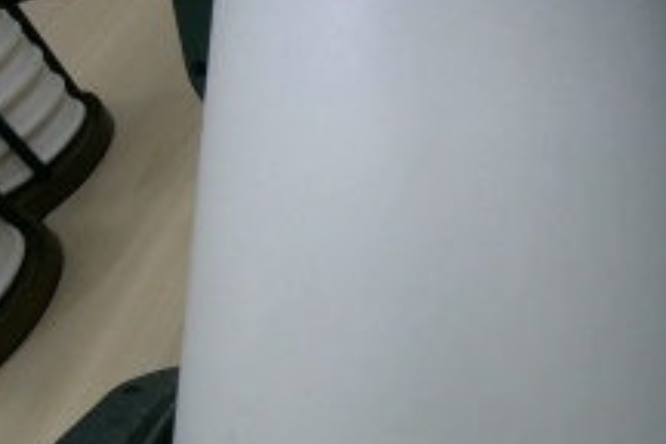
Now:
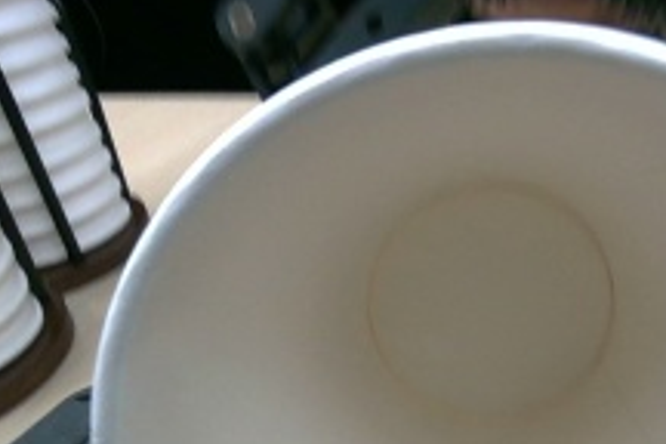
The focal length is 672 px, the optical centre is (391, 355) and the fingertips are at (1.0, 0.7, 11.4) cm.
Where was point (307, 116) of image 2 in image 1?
out of view
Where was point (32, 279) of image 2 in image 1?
[1, 206]
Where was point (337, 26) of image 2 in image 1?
out of view
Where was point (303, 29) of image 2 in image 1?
out of view
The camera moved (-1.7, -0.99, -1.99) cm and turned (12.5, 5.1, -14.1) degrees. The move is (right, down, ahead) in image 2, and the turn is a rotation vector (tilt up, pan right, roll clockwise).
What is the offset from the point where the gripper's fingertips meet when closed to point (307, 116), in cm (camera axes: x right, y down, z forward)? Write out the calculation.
In image 1: out of view, so can't triangulate
Estimated depth ≈ 6.1 cm
Right of the camera = (x - centre x) × depth / focal length = (307 - 391) × 6.1 / 672 = -0.8 cm
Down from the camera = (y - centre y) × depth / focal length = (116 - 355) × 6.1 / 672 = -2.2 cm
Offset = (right, down, depth) - fingertips = (-0.8, -2.2, 6.1) - (1.0, 0.7, 11.4) = (-1.8, -2.9, -5.3) cm
Between the fingers? no
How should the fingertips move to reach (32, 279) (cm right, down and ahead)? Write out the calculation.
In image 1: (1, 206)
Lens distortion: small
With the camera's turn undone = (1, 206) rotated by (-12.5, -5.1, 14.1) degrees = (-33, 251)
Disparity in x = -33 - 32 = -65 px
Pixels from centre = -33 - 391 = -424 px
Depth = (focal length × move right - pixels from centre × move ahead) / disparity = (672 × (-1.7) - (-424) × (-1.99)) / (-65) = (-1142.4 - 843.76) / (-65) = -1986.16 / (-65) = 30.6 cm
Right of the camera = (x - centre x) × depth / focal length = (32 - 391) × 30.6 / 672 = -16.3 cm
Down from the camera = (y - centre y) × depth / focal length = (279 - 355) × 30.6 / 672 = -3.5 cm
Offset = (right, down, depth) - fingertips = (-16.3, -3.5, 30.6) - (1.0, 0.7, 11.4) = (-17.3, -4.2, 19.2) cm
Between the fingers? no
